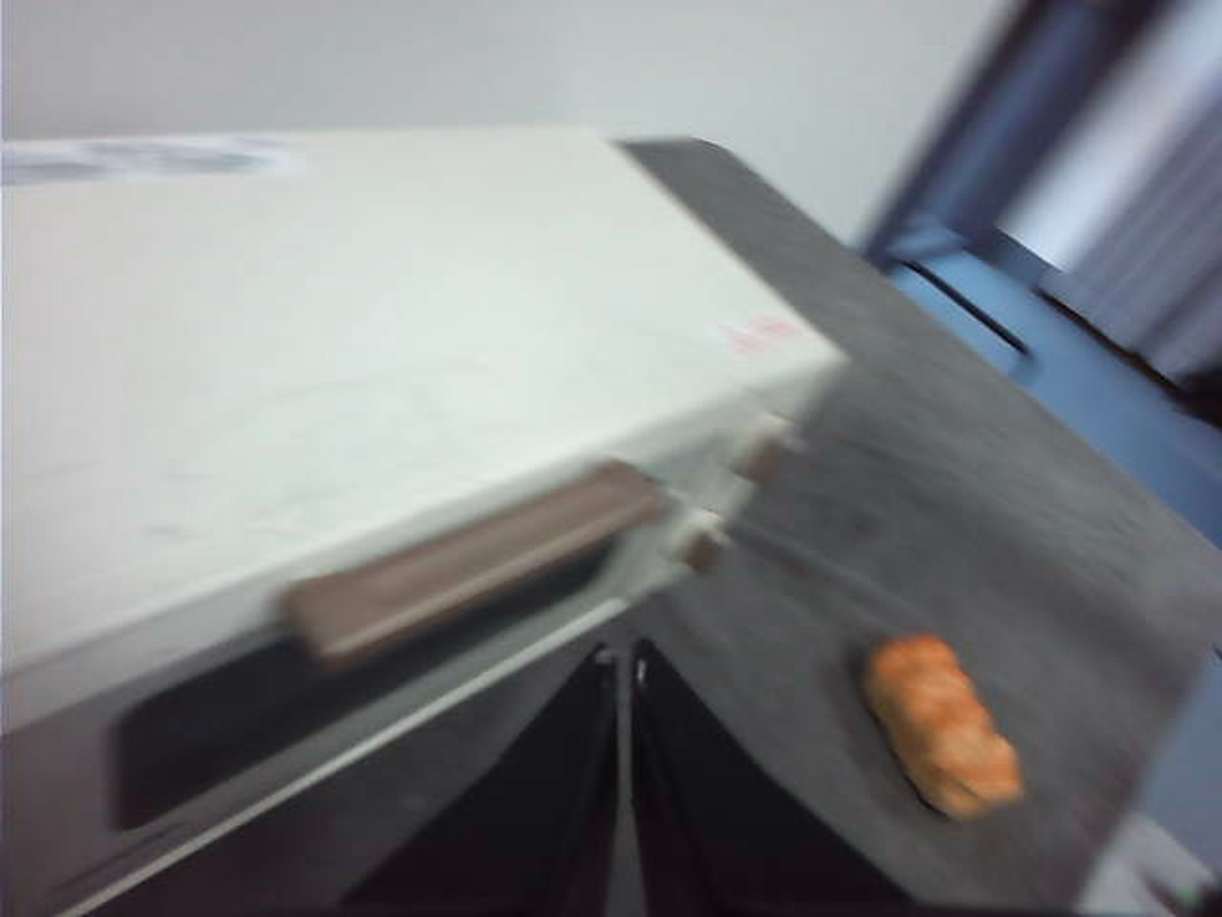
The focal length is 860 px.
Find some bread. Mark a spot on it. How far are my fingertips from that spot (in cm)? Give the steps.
Where the fingertips would meet: pixel (632, 667), depth ≈ 12.3 cm
Bread: pixel (942, 721), depth ≈ 50.0 cm
Forward = object depth - fingertip depth = 50.0 - 12.3 = 37.7 cm
Right of the fingertips ≈ 18.1 cm
Down from the fingertips ≈ 12.1 cm
Total distance = √(forward² + right² + down²) = √(37.7² + 18.1² + 12.1²) = 43.5 cm
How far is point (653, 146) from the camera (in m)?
1.052
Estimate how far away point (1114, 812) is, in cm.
55.7
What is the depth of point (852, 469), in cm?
72.4
